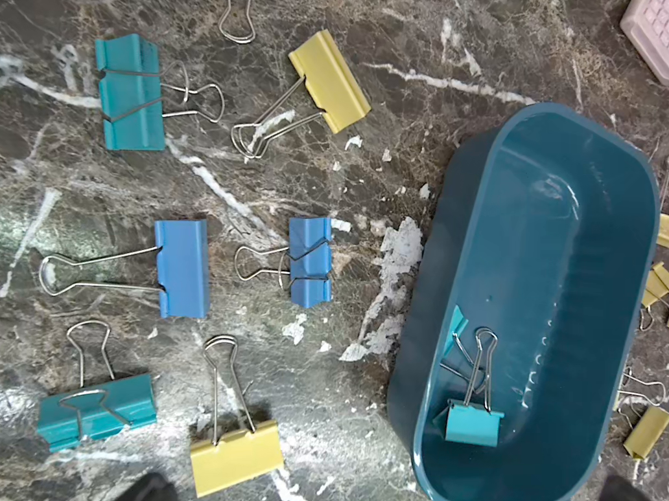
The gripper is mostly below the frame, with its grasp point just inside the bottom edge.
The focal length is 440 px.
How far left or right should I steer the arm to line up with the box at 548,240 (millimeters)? Right: 138 mm.
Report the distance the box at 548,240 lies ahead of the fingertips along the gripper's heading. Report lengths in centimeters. Roughly 26.3 cm.
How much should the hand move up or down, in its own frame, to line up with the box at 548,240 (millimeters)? Down: 68 mm.
